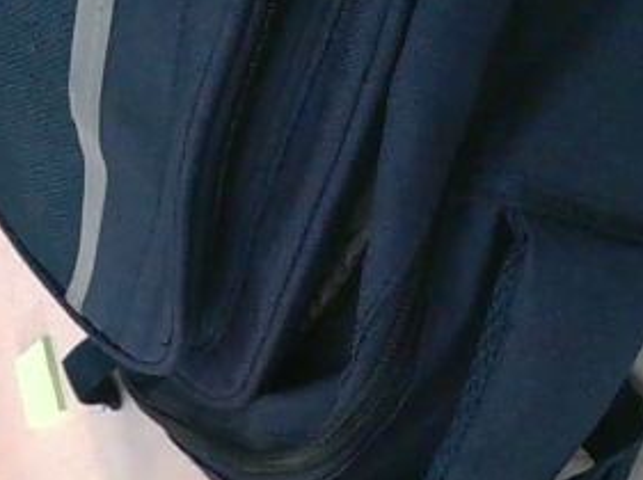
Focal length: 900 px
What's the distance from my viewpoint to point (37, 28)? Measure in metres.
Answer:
The camera is 0.276 metres from point (37, 28).
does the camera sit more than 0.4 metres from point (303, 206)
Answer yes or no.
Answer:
No.
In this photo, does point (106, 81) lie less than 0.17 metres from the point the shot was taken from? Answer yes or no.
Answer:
No.
